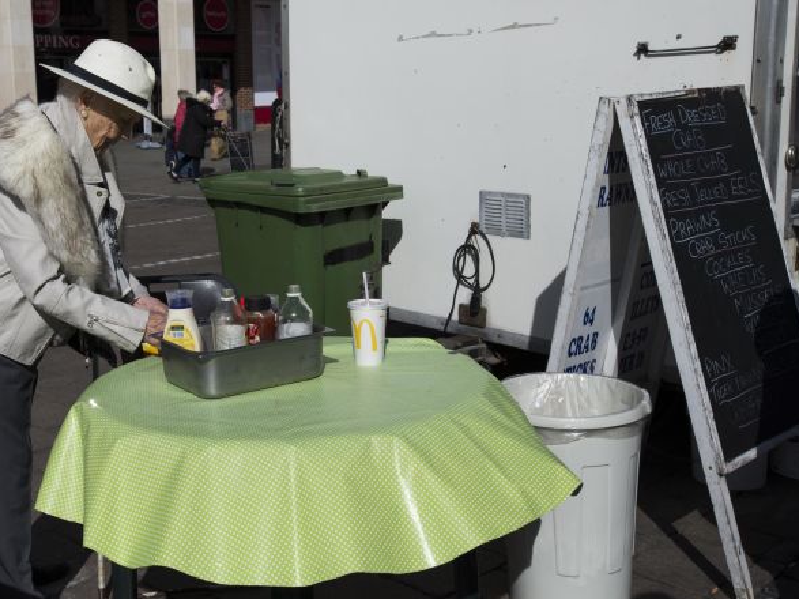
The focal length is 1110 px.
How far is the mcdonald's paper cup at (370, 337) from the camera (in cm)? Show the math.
Edges: (368, 298), (368, 367)
True span ≈ 20.0 cm
Span in pixels = 367 - 298 = 69 px
Distance = focal length · true span / span in pixels = 1110 · 20.0 / 69 = 321.7 cm
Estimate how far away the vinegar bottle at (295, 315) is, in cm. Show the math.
Edges: (294, 283), (294, 337)
True span ≈ 15.7 cm
Span in pixels = 337 - 283 = 54 px
Distance = focal length · true span / span in pixels = 1110 · 15.7 / 54 = 322.7 cm
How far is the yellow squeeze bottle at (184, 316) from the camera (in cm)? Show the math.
Edges: (183, 288), (182, 348)
True span ≈ 16.4 cm
Span in pixels = √((183 - 182)² + (348 - 288)²) = 60 px
Distance = focal length · true span / span in pixels = 1110 · 16.4 / 60 = 303.4 cm
